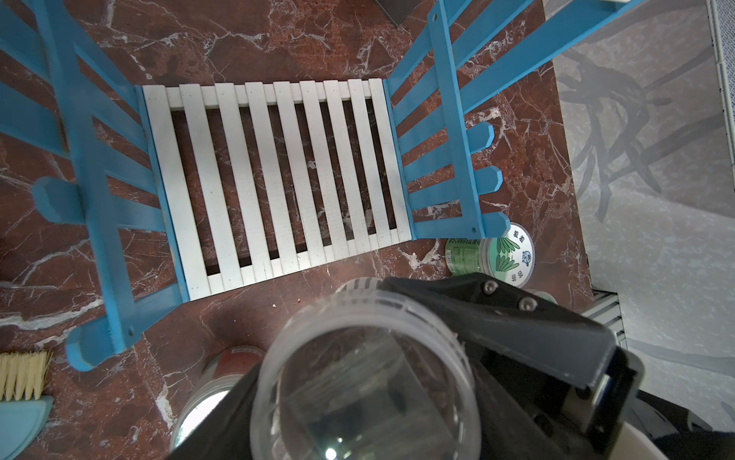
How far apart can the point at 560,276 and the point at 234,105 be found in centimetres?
59.6

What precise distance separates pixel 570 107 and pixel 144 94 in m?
0.736

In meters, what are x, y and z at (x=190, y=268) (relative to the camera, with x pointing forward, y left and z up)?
(0.268, 0.183, -0.039)

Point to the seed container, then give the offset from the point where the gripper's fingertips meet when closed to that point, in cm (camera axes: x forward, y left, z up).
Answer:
(358,390), offset (-1.7, 0.3, 0.5)

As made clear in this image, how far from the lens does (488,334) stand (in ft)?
0.299

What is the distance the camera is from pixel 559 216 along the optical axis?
49.6 centimetres

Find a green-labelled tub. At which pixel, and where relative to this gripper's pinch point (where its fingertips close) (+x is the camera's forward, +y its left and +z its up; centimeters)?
(504,255), offset (23.5, -17.7, 1.9)

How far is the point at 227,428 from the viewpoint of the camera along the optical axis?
6.3 cm

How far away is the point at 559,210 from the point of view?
0.497m

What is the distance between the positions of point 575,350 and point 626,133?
23.92 inches

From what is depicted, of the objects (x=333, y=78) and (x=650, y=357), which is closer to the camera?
(x=333, y=78)

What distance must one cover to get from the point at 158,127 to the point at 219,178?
0.232 feet

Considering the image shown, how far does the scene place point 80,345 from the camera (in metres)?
0.125

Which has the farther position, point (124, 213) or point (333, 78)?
point (333, 78)

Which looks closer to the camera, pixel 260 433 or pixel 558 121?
pixel 260 433

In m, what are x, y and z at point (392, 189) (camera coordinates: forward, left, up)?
(0.353, -0.036, 0.050)

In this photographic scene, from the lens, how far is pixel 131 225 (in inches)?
7.72

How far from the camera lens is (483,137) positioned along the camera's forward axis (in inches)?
8.94

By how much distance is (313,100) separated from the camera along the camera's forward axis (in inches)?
12.59
